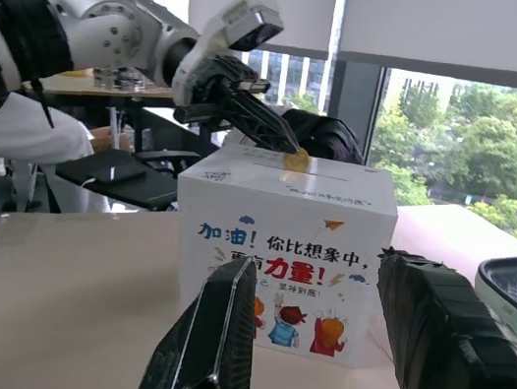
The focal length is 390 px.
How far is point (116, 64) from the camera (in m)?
0.347
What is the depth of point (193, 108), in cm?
33.5
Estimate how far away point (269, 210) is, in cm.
29.0
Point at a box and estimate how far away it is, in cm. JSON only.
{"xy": [286, 260], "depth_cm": 30.1}
